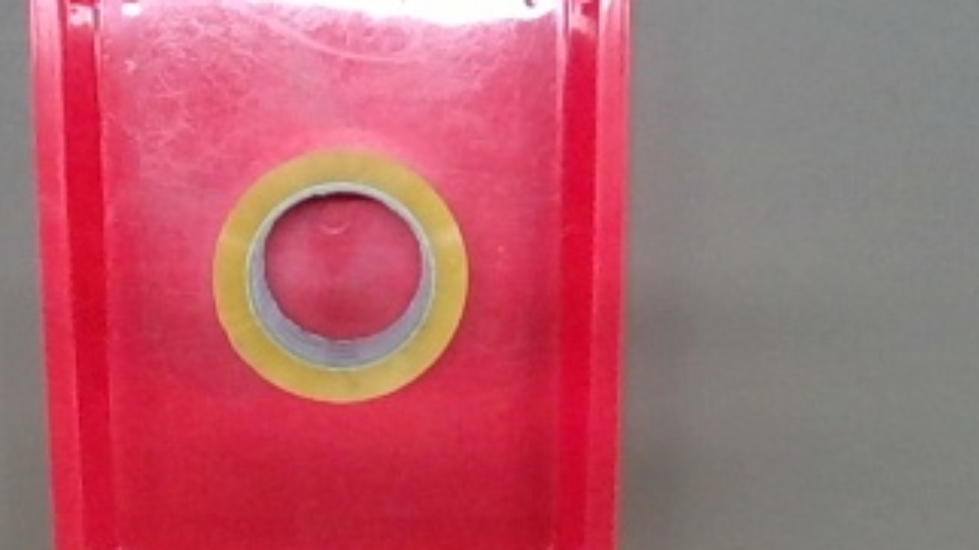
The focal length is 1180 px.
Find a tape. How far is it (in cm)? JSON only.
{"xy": [323, 369], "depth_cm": 52.3}
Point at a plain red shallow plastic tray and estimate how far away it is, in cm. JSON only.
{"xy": [332, 132], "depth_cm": 55.6}
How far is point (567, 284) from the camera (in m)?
0.561
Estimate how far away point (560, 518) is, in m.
0.577
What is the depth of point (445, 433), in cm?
57.5
